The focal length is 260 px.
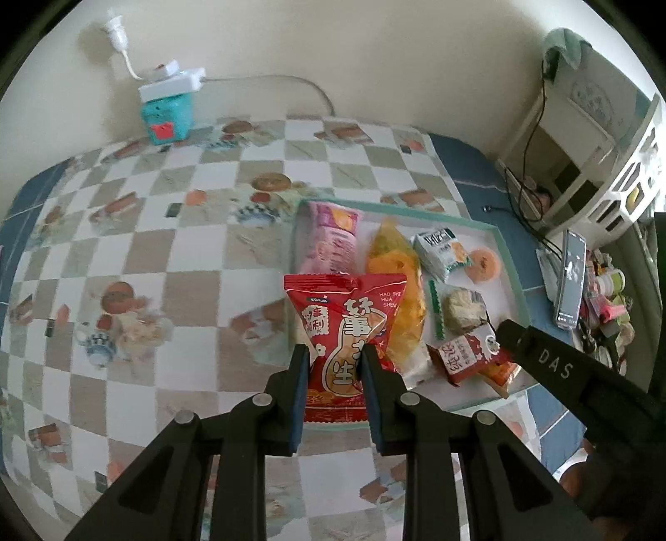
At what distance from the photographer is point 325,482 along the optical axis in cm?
17.4

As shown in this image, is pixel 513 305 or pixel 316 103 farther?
pixel 316 103

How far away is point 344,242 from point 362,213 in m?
0.072

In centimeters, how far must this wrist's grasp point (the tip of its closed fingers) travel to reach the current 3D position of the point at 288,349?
10.5

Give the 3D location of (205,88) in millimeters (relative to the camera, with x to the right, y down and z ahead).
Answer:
(-227, -355, 312)

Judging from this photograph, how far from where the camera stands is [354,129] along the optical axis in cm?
40.1

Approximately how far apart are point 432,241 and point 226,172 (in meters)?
0.285

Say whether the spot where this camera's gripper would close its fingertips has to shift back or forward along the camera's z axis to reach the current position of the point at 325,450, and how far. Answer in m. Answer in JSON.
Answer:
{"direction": "forward", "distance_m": 0.058}

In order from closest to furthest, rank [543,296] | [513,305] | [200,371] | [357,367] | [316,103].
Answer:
[357,367], [200,371], [513,305], [543,296], [316,103]

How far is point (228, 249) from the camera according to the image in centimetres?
26.0

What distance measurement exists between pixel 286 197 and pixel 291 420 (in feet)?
0.926

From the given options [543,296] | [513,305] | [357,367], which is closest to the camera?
[357,367]

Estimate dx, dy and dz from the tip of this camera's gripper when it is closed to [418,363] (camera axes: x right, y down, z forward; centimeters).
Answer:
(7.9, 3.5, 8.5)

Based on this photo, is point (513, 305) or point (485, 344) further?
point (513, 305)

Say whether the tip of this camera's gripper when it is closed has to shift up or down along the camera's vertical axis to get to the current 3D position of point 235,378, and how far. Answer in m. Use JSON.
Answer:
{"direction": "down", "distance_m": 0.048}

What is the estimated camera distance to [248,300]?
23.9 cm

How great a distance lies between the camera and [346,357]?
0.376 ft

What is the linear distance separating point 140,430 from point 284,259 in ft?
0.770

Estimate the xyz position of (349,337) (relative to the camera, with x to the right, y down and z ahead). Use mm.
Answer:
(8, 24, 119)

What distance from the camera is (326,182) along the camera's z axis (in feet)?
1.082

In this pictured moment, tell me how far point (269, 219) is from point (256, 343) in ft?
0.472

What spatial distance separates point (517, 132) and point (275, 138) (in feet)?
1.846

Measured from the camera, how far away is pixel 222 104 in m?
0.354

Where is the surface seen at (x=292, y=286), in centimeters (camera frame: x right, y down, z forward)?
(-2.2, 0.0, 13.8)

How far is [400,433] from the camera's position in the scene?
67mm

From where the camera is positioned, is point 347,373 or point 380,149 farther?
point 380,149

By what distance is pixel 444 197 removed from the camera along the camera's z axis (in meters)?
0.361
